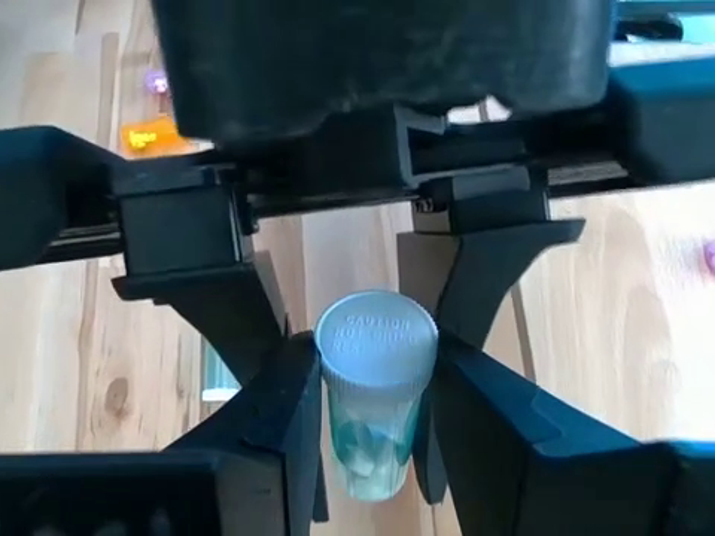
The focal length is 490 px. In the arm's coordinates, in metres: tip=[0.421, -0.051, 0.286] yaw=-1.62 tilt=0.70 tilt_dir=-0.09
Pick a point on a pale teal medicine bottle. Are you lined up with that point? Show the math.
Pale teal medicine bottle: pixel (370, 425)
Spot straight below the gripper: (378, 350)
Offset right in the image: about -0.002 m
Offset up in the image: about -0.016 m
Image right, in the arm's axes = (cos(yaw), sin(yaw)) = (cos(-1.62), sin(-1.62)) = (-0.049, -0.999)
Image up, in the arm's axes = (-sin(yaw), cos(yaw)) = (0.999, -0.049)
Move = offset right * image right + offset up * image up = -0.002 * (-0.049, -0.999) + (-0.016) * (0.999, -0.049) = (-0.016, 0.003) m
Target = tip + move = (0.421, -0.051) + (-0.016, 0.003) = (0.405, -0.048) m
Length of the move = sqrt((-0.016)^2 + 0.003^2) = 0.016 m
Lined up (within 0.02 m)? 0.016 < 0.02, so yes
